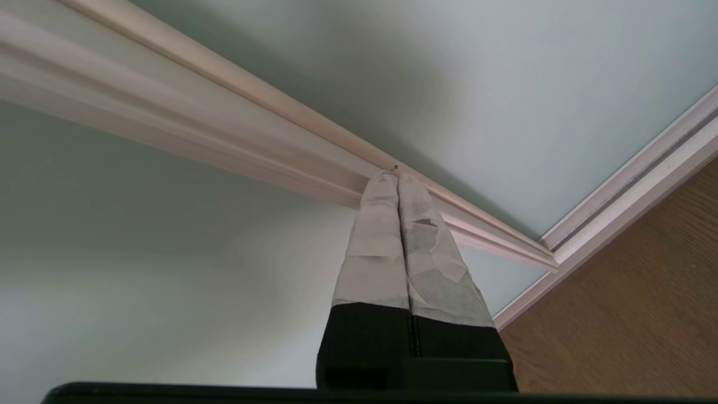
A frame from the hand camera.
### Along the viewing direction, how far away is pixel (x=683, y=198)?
Around 54.1 cm.

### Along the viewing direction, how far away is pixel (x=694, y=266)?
Around 51.7 cm.

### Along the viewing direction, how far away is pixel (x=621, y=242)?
Around 56.9 cm.

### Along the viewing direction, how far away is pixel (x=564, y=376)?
Around 56.6 cm.

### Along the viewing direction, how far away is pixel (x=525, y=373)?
Around 59.3 cm.

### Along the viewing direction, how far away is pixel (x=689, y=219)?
Around 53.1 cm.

